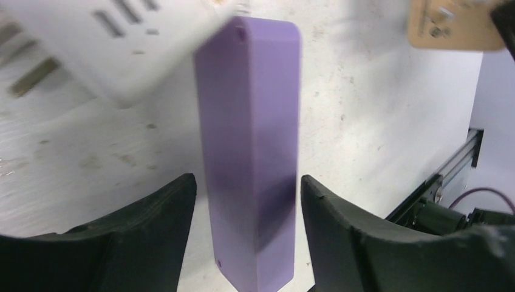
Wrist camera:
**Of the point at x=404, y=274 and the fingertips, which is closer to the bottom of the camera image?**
the point at x=404, y=274

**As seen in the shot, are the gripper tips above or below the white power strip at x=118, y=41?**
below

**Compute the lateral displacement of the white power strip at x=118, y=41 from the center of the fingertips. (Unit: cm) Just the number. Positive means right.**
-3.3

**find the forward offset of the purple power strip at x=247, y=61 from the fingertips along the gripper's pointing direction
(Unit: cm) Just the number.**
1.3

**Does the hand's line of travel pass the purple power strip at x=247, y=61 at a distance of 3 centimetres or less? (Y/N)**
N

